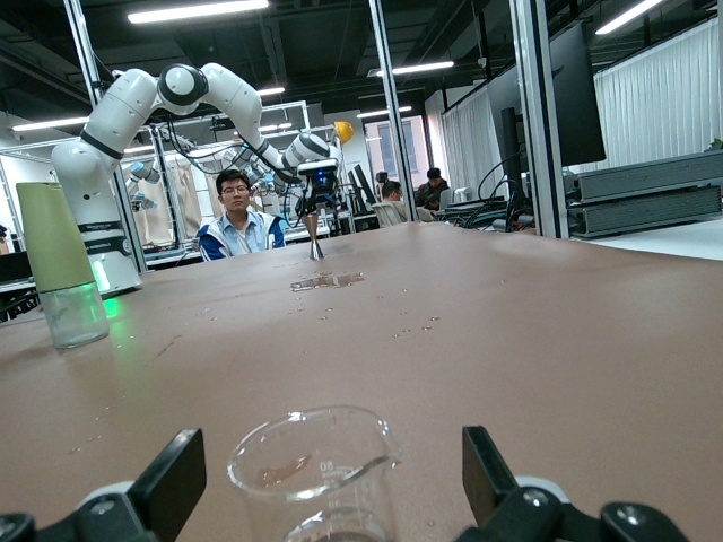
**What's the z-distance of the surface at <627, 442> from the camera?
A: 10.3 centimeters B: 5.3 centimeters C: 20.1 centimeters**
C: 20.1 centimeters

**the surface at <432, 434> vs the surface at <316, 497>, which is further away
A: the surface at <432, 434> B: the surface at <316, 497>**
A: the surface at <432, 434>

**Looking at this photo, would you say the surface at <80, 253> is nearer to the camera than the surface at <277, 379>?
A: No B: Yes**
A: No

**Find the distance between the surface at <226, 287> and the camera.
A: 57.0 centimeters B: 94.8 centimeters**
B: 94.8 centimeters

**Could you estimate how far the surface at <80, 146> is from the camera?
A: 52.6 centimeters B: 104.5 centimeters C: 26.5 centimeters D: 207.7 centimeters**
B: 104.5 centimeters

